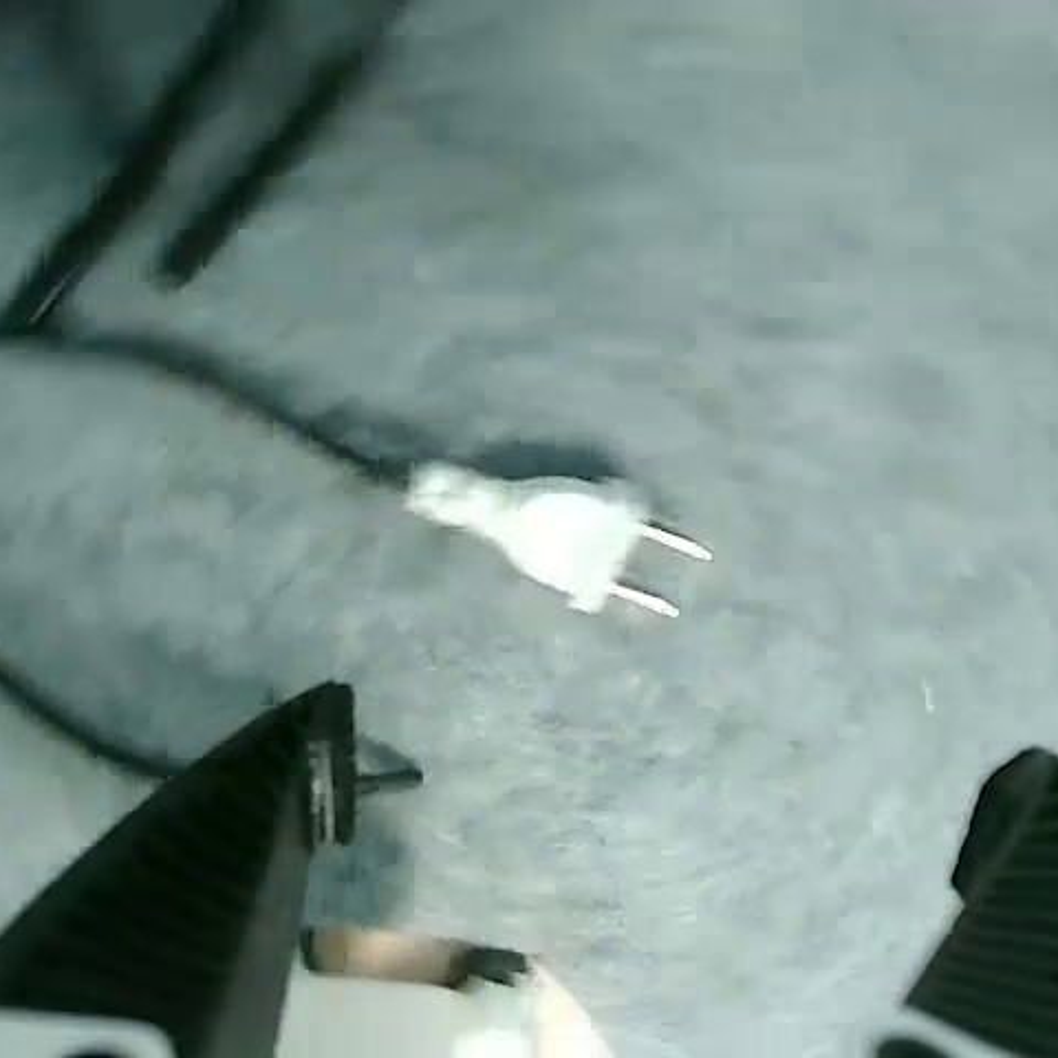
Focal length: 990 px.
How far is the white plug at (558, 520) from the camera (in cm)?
18.3
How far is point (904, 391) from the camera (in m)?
0.18
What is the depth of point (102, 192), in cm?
16.5
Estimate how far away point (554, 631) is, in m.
0.20
